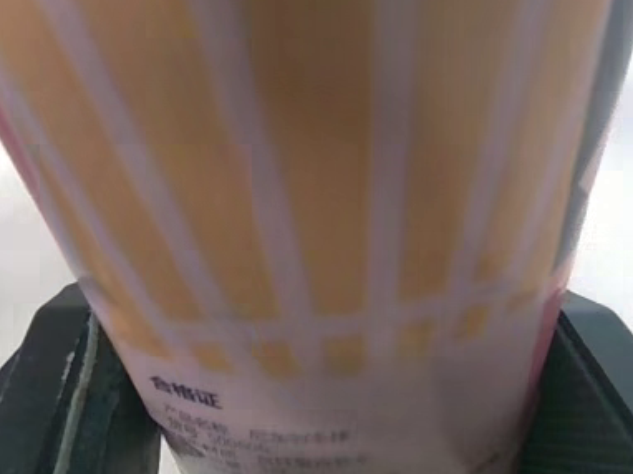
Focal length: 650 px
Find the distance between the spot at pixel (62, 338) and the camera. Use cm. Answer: 6.4 cm
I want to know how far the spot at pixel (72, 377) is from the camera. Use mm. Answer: 60 mm
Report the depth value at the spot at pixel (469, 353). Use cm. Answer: 5.6 cm
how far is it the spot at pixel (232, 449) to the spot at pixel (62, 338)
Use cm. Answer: 2.1 cm
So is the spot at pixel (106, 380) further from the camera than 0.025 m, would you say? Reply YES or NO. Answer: YES
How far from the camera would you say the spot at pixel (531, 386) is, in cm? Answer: 6.7 cm
